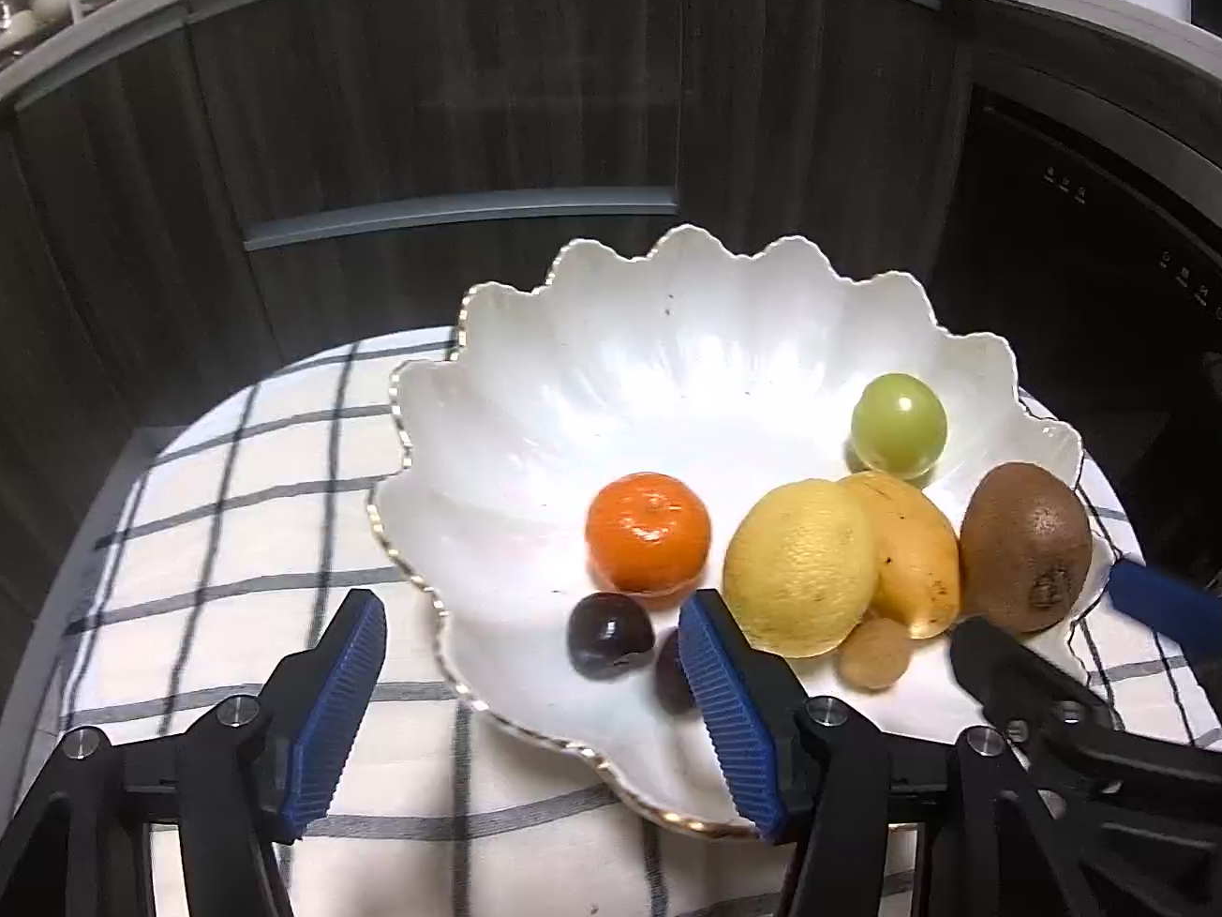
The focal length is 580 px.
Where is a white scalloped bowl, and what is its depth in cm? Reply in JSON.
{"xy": [718, 370], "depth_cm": 29.0}
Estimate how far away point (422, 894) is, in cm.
13.9
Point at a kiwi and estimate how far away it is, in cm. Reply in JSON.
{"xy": [1025, 532], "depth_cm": 13.1}
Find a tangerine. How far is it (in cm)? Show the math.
Pixel: (645, 523)
Endpoints: (585, 522), (708, 544)
Size in the image = sqrt((708 - 585)**2 + (544 - 522)**2) = 125 px
Actual size ~ 4.4 cm
Distance from the camera = focal length * actual size / size in the image = 580 * 4.4 / 125 = 20.4 cm
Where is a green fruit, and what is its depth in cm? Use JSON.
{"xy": [901, 417], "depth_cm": 21.0}
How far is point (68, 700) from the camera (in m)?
0.178
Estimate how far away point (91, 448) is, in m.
0.798
